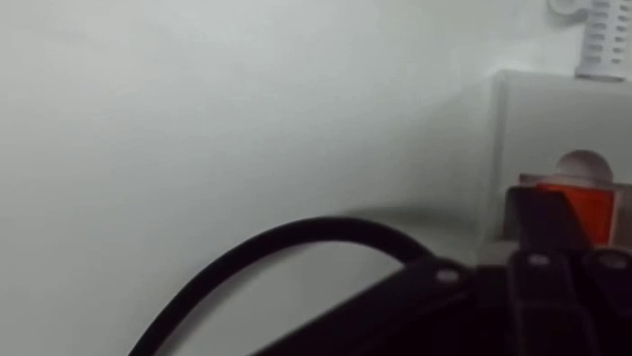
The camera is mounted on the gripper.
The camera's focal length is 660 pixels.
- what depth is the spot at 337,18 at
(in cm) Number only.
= 20.8
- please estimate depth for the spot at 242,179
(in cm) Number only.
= 22.4
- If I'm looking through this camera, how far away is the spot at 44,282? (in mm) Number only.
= 244
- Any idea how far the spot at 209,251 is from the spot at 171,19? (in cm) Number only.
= 7.7
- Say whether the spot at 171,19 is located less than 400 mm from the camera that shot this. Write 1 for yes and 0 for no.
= 1
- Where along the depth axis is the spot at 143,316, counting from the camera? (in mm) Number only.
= 240
